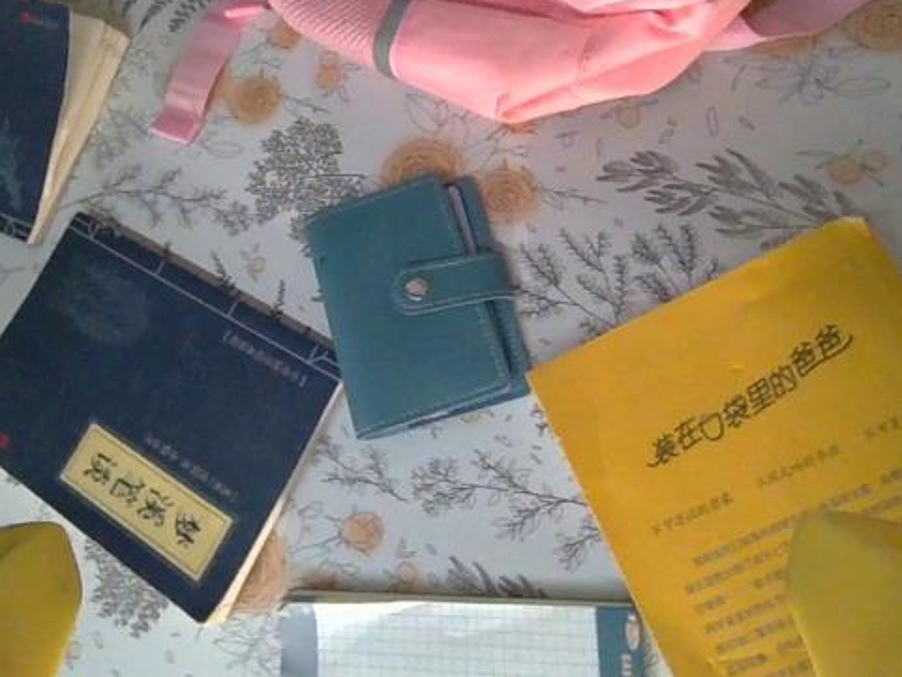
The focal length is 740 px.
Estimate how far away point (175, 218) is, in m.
0.38
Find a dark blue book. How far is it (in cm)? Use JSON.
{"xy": [135, 422], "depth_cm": 35.2}
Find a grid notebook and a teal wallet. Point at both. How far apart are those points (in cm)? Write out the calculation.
Grid notebook: pixel (456, 668), depth ≈ 28.8 cm
Teal wallet: pixel (419, 302), depth ≈ 31.7 cm
Difference across the image ≈ 14.4 cm
Depth difference = 31.7 − 28.8 = 2.9 cm
Total distance = √(difference across the image² + depth difference²) = √(14.4² + 2.9²) = 14.7 cm
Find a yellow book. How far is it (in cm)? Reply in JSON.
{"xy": [796, 422], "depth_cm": 26.6}
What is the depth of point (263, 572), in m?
0.33
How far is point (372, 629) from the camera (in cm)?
30.4
